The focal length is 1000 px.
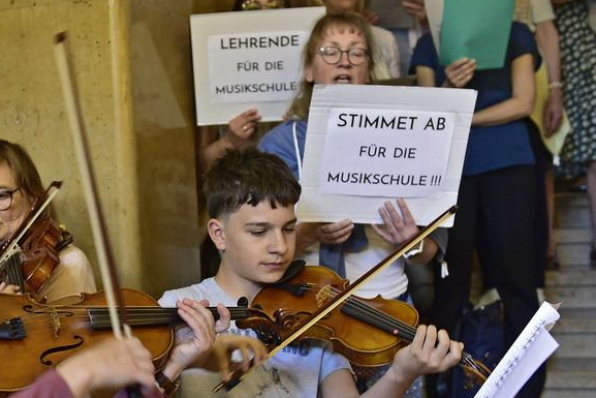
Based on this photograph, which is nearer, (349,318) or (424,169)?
(349,318)

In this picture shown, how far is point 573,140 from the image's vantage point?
4697mm

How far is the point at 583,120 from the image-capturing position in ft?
15.4

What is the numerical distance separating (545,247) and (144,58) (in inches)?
79.6

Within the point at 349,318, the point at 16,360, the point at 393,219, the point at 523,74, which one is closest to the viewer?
the point at 16,360

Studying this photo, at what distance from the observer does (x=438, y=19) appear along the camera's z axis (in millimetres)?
3411

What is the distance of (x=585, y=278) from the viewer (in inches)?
188

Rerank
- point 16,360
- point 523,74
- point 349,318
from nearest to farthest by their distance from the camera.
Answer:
point 16,360 < point 349,318 < point 523,74

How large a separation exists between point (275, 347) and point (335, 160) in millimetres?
795

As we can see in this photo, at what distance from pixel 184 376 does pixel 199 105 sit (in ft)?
4.14

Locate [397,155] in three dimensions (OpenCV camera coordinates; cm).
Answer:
(27, -12, 278)

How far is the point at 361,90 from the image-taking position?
272 cm

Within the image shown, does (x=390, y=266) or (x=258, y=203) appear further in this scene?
(x=390, y=266)

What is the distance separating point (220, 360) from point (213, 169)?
1.97 feet

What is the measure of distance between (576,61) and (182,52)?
2.15 m

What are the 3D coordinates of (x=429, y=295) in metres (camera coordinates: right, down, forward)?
(0.48, 0.35, 3.67)

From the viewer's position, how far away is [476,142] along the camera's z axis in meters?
3.58

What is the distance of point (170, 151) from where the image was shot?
3.29m

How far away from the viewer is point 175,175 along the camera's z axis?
3307mm

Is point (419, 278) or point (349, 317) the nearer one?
point (349, 317)

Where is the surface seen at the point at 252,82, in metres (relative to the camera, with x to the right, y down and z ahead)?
(-0.15, -0.39, 3.31)

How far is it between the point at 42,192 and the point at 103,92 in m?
0.56

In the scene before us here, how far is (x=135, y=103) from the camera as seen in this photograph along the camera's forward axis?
3.08m
